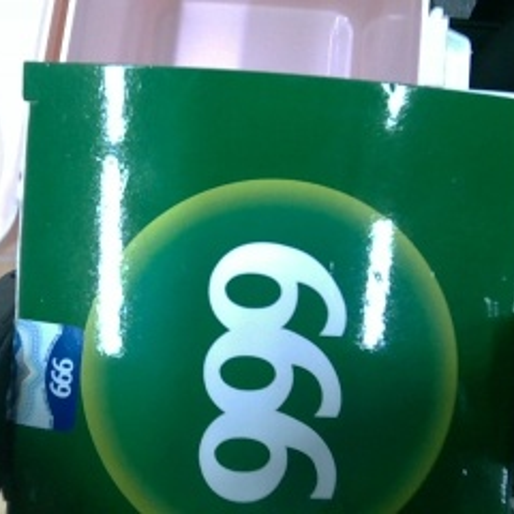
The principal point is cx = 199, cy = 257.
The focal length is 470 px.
Input: Output the position of the small blue label relative to the camera: x, y, z in meters, axes x right, y down, z forward.
Output: [-0.023, 0.013, 0.072]
